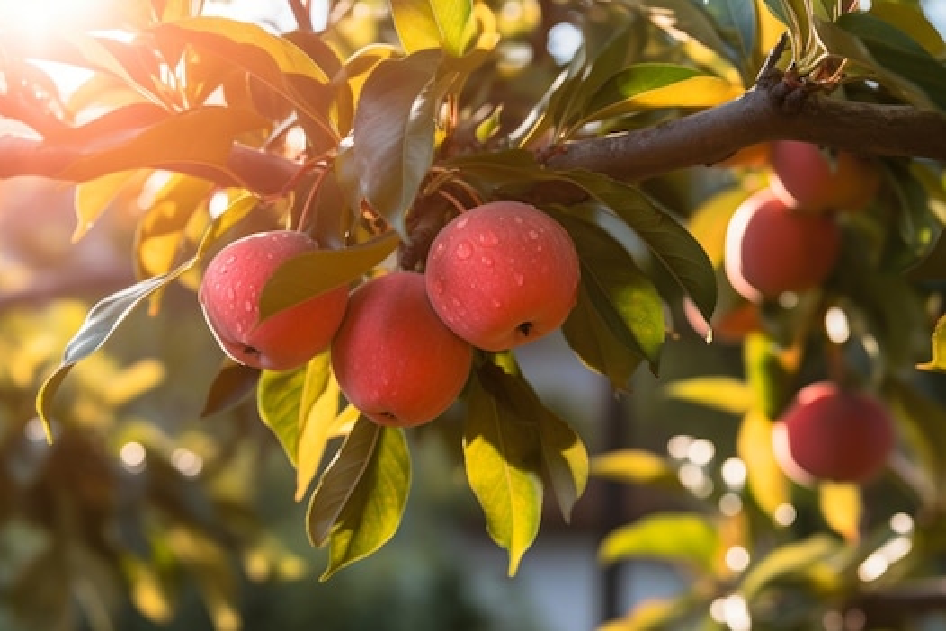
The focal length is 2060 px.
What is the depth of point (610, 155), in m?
0.943
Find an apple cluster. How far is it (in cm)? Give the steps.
Pixel: (401, 310)
Endpoints: (214, 335), (578, 284)
Size in the image = √((578 - 214)² + (335 - 284)²) = 368 px
Physical size ≈ 16.0 cm
Distance from the camera = focal length × physical size / size in the image = 2060 × 16.0 / 368 = 89.6 cm
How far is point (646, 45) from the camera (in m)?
1.249
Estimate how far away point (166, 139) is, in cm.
90.8
